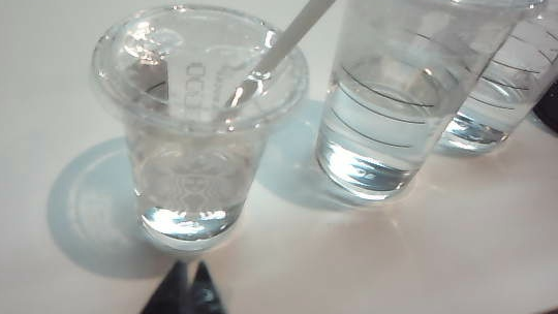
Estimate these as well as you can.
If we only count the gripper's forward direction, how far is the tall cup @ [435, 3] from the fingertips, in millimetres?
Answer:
129
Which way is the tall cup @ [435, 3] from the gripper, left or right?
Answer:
right
